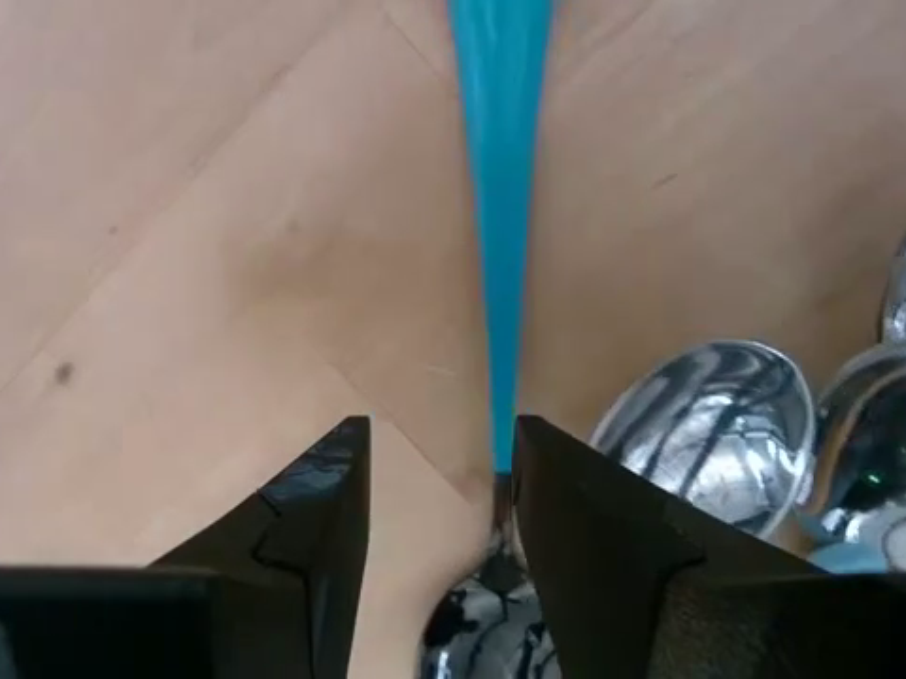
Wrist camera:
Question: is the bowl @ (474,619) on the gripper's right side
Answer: yep

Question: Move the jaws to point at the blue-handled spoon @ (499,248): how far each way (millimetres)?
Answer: 13 mm right, then 32 mm up

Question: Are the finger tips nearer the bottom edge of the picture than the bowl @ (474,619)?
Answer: nope

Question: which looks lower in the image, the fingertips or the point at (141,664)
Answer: the point at (141,664)

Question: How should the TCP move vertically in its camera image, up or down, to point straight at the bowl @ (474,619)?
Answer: down

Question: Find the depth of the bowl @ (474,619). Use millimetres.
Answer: 144 mm

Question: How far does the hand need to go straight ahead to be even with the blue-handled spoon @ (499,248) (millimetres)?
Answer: 22 mm

